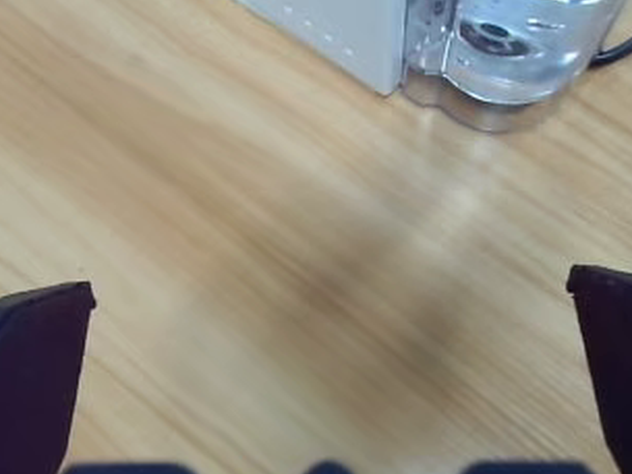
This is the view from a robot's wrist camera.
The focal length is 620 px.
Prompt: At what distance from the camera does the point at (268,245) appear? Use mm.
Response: about 287 millimetres

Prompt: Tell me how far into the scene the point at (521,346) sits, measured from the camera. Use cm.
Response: about 26.1 centimetres

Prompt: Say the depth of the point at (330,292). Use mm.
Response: about 277 millimetres

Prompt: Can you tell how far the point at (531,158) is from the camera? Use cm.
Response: about 28.9 centimetres

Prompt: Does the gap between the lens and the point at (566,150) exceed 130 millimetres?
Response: yep

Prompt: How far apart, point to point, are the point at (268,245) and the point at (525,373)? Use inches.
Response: about 5.0 inches

